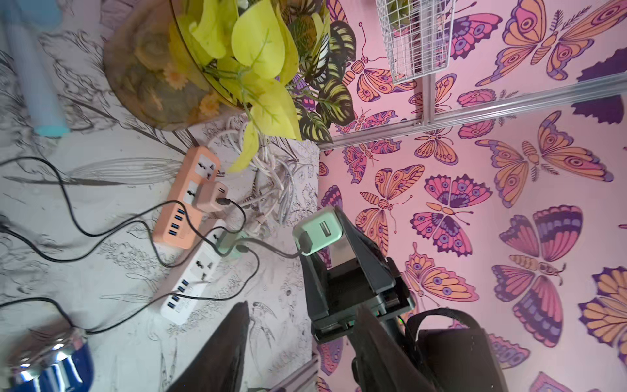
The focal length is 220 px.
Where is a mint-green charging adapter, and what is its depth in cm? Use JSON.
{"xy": [321, 226], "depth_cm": 18.7}
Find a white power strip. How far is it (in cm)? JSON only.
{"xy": [188, 278], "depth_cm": 33.6}
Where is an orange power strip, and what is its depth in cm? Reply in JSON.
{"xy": [173, 232], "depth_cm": 32.3}
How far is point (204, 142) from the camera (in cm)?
41.8
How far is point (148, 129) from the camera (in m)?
0.33
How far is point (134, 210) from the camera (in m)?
0.31
